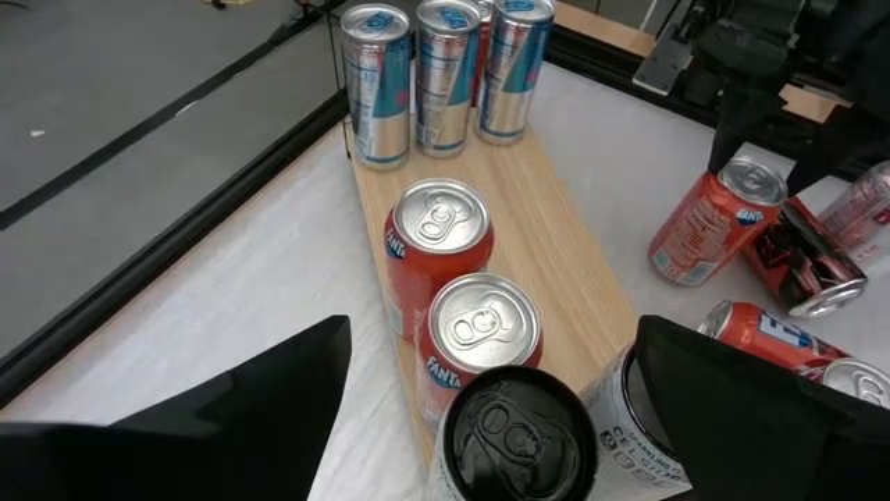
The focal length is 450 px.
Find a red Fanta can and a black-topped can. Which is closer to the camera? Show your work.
Red Fanta can: pixel (730, 203), depth ≈ 35.6 cm
Black-topped can: pixel (515, 452), depth ≈ 15.3 cm
Depths: 15.3 < 35.6
Closer: black-topped can
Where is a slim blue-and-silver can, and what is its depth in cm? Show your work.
Pixel: (376, 25)
Edge pixels: (348, 88), (409, 85)
Apparent size = √((409 - 348)² + (88 - 85)²) = 61 px
Real size ≈ 5.0 cm
Depth = focal length · real size / apparent size = 450 · 5.0 / 61 = 36.9 cm
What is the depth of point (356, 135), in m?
0.41
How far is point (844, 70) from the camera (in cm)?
29.1
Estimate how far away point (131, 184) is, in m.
1.59
